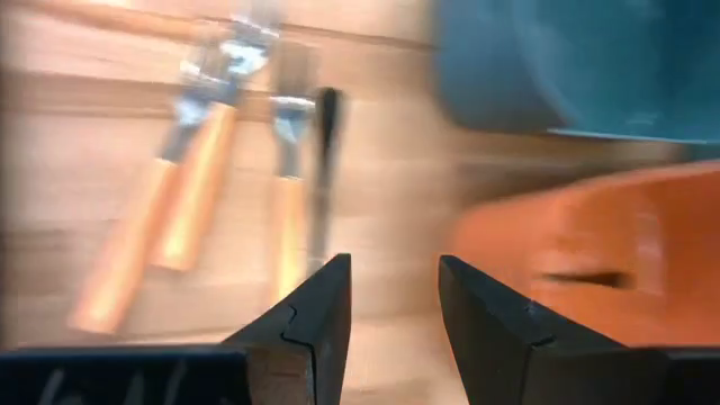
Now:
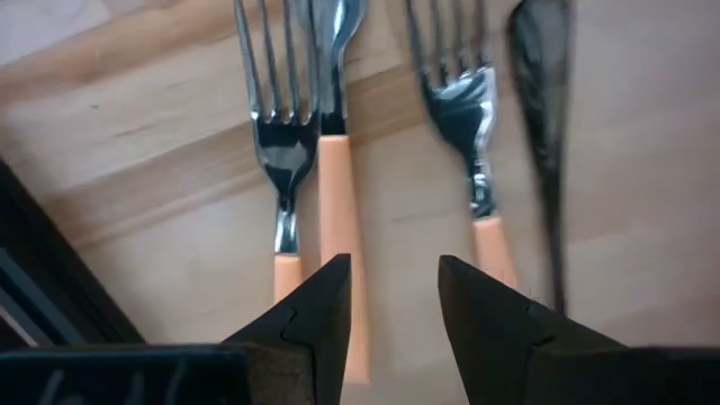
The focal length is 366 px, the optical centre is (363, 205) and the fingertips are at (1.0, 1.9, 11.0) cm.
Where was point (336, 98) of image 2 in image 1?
[233, 92]
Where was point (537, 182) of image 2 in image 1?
[319, 170]
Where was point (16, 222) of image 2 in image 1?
out of view
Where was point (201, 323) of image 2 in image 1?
[71, 201]
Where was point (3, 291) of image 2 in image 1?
out of view
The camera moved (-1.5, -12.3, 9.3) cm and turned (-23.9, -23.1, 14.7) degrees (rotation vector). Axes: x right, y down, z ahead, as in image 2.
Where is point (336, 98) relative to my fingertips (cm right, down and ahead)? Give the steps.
Match in image 1: (233, 92)
Lens distortion: small
Without the rotation = (233, 92) rotated by (23.9, 23.1, -14.7) degrees = (326, -67)
Disparity in y = -67 − 98 = -165 px
Pixels from centre = -67 − 205 = -272 px
Depth = (focal length × move down − pixels from centre × move ahead) ÷ disparity = (366 × (-12.3) − (-272) × 9.3) ÷ (-165) = (-4501.8 − (-2529.6)) ÷ (-165) = -1972.2 ÷ (-165) = 12.0 cm
Right of the camera = (x − centre x) × depth ÷ focal length = (336 − 363) × 12.0 ÷ 366 = -0.9 cm
Down from the camera = (y − centre y) × depth ÷ focal length = (98 − 205) × 12.0 ÷ 366 = -3.5 cm
Offset = (right, down, depth) − fingertips = (-0.9, -3.5, 12.0) − (1.0, 1.9, 11.0) = (-1.9, -5.4, 1.0) cm
Between the fingers? no
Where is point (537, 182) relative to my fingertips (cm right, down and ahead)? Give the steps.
Match in image 1: (319, 170)
Lens distortion: small
Without the rotation = (319, 170) rotated by (23.9, 23.1, -14.7) degrees = (443, -11)
Disparity in y = -11 − 182 = -193 px
Pixels from centre = -11 − 205 = -216 px
Depth = (focal length × move down − pixels from centre × move ahead) ÷ disparity = (366 × (-12.3) − (-216) × 9.3) ÷ (-193) = (-4501.8 − (-2008.8)) ÷ (-193) = -2493 ÷ (-193) = 12.9 cm
Right of the camera = (x − centre x) × depth ÷ focal length = (537 − 363) × 12.9 ÷ 366 = 6.1 cm
Down from the camera = (y − centre y) × depth ÷ focal length = (182 − 205) × 12.9 ÷ 366 = -0.8 cm
Offset = (right, down, depth) − fingertips = (6.1, -0.8, 12.9) − (1.0, 1.9, 11.0) = (5.1, -2.7, 1.9) cm
Between the fingers? no
